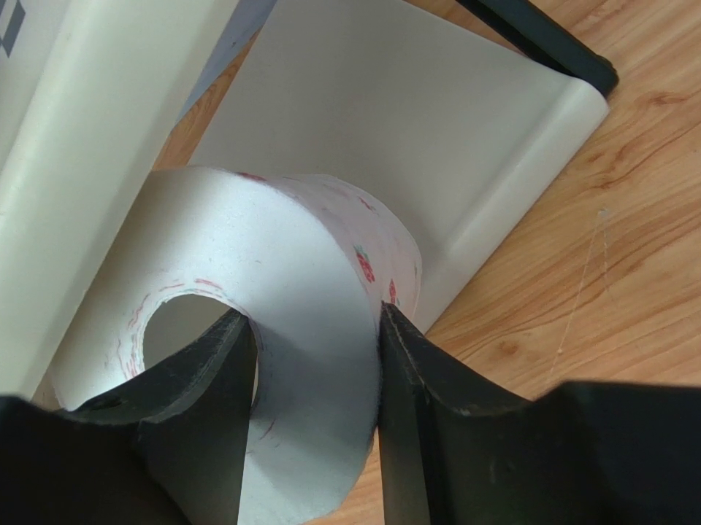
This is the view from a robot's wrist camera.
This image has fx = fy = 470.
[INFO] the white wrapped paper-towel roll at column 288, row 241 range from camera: 4.6 inches
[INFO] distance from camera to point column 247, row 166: 13.8 inches
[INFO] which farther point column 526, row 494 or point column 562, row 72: Point column 562, row 72
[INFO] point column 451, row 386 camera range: 3.3 inches
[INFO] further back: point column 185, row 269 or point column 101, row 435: Point column 185, row 269
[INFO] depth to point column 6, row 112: 4.2 inches
